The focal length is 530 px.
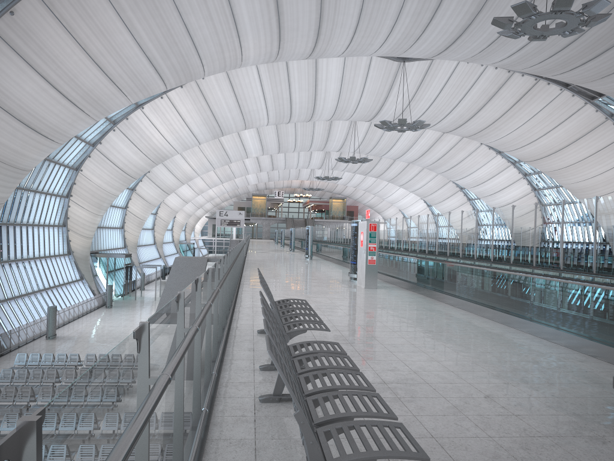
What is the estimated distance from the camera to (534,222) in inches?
434

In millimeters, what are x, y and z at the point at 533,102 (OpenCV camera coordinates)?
(17874, -10035, 41877)

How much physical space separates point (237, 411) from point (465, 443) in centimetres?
171

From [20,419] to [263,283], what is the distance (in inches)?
205

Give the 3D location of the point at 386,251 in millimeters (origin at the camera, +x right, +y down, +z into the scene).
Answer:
(3292, 857, 22036)

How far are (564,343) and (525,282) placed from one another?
1445 mm

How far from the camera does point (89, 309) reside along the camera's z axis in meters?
40.5

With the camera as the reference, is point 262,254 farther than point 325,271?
Yes

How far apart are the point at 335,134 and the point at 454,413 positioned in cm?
5758

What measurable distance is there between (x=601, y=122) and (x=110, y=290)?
135 ft

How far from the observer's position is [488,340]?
7.41m

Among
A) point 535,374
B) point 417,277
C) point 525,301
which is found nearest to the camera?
point 535,374

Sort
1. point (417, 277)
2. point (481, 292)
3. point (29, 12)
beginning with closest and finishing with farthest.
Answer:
point (481, 292)
point (417, 277)
point (29, 12)

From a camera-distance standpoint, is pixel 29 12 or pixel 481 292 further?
pixel 29 12

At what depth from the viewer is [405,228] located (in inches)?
801

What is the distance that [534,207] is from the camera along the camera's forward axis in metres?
11.1

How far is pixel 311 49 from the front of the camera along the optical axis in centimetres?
2854

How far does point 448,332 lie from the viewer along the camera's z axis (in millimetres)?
7989

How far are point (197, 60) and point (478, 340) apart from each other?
22639mm

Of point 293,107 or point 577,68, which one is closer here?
point 577,68

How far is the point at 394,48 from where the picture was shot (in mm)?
29811

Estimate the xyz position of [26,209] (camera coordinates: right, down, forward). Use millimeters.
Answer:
(-18074, -1334, 34286)

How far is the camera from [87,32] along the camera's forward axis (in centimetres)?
2191
